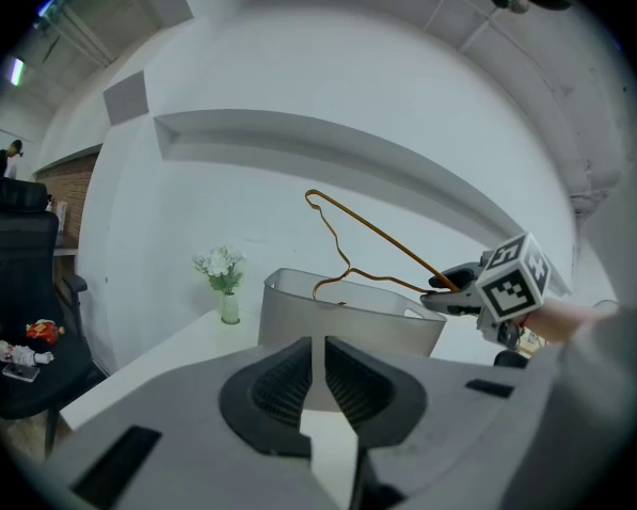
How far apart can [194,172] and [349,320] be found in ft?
2.617

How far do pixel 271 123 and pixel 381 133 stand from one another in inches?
15.06

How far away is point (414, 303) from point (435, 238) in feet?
1.406

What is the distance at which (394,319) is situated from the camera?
0.711ft

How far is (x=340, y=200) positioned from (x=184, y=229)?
0.655 meters

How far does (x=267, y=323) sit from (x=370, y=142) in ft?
2.011

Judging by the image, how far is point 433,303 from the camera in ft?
0.741

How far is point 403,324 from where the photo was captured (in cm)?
22.0

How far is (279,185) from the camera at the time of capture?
57.3 centimetres

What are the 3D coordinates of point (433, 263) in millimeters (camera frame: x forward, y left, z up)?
(634, -515, -36)

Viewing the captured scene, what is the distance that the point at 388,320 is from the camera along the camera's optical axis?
21.6cm

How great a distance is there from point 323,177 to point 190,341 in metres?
0.683

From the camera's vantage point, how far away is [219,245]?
566mm

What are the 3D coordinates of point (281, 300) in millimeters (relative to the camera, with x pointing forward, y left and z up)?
(213, 51, -62)

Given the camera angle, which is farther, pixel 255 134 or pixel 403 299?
pixel 255 134

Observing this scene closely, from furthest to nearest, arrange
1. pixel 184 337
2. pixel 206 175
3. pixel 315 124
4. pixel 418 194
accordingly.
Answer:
1. pixel 418 194
2. pixel 206 175
3. pixel 315 124
4. pixel 184 337

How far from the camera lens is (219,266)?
382 mm

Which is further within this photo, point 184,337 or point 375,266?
point 375,266

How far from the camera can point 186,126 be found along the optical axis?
0.471 meters

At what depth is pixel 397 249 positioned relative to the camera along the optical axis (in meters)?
0.617

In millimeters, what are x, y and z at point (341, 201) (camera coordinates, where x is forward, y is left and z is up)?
(593, -90, 206)

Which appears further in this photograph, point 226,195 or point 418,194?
point 418,194

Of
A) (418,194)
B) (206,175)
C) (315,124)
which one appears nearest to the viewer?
(315,124)
